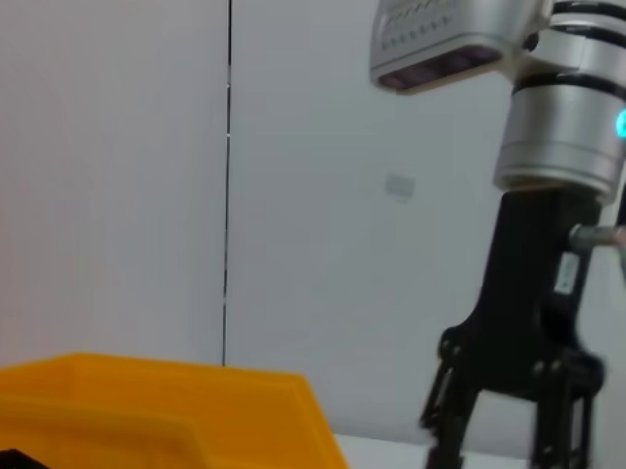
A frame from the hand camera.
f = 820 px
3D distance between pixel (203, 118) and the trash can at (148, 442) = 20.3 in.
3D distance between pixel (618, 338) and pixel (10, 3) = 80.0 in.
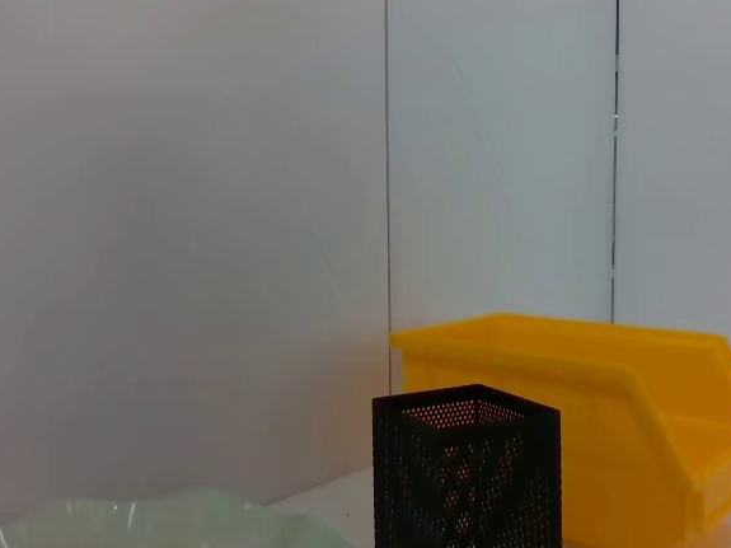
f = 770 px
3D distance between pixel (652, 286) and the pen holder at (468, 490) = 24.2 in.
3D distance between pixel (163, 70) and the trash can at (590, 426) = 13.4 in.
